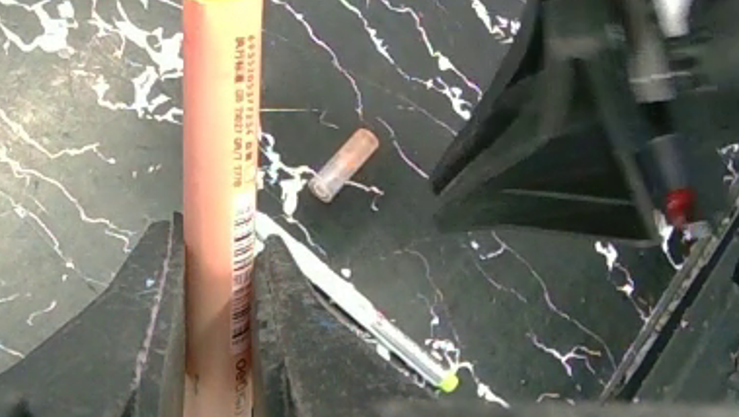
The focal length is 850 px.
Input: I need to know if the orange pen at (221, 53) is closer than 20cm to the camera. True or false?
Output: True
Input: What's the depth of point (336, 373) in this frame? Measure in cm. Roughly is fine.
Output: About 8cm from the camera.
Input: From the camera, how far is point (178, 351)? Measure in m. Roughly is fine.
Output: 0.10m, roughly.
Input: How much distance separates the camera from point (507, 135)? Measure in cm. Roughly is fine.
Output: 30cm, roughly.
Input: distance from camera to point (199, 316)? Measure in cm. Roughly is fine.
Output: About 12cm.
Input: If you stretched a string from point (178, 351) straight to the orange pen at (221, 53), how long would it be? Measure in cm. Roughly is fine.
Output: ~4cm
